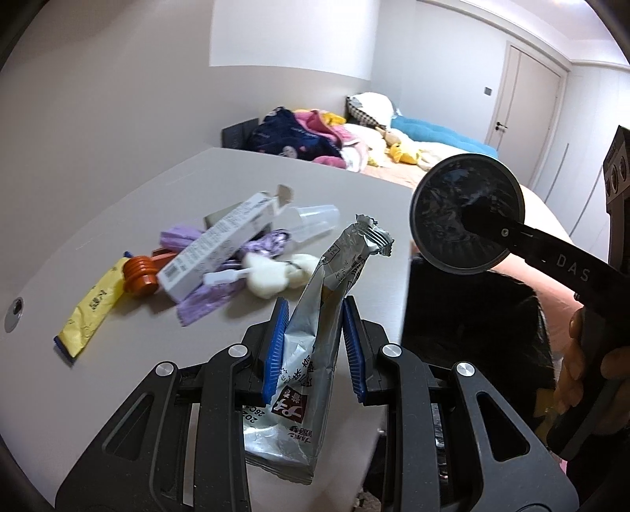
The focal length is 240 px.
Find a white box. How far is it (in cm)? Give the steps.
Position in the image: (239, 226)
Endpoints: (214, 225), (237, 250)
Span in pixels = √((237 − 214)² + (250 − 225)²) = 34 px
Actual span ≈ 3.4 cm
Depth = focal length × actual span ÷ span in pixels = 240 × 3.4 ÷ 34 = 24.0 cm
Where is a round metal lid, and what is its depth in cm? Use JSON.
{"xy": [462, 180], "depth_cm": 12.5}
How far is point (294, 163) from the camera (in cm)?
48.0
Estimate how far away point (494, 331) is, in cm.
43.1
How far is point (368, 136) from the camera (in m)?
1.405
